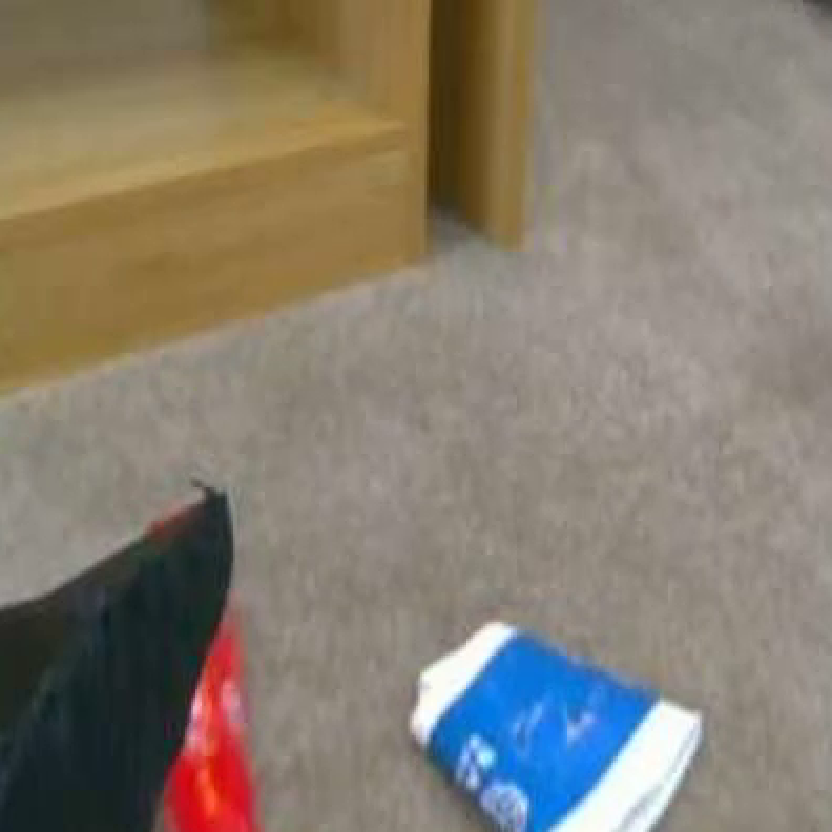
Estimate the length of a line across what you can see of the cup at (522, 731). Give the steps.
Physical size ≈ 12.5 cm
Opposite edges: (433, 664), (653, 829)
Size in pixels = √((653 - 433)² + (829 - 664)²) = 275 px
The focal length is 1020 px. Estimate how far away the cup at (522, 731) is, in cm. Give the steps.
Distance = focal length × physical size / size in pixels = 1020 × 12.5 / 275 = 46.4 cm
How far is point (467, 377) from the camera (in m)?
0.70
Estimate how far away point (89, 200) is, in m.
0.63
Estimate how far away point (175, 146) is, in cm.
68.3
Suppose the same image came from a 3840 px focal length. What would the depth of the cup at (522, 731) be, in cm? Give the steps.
Distance = focal length × physical size / size in pixels = 3840 × 12.5 / 275 = 174.5 cm
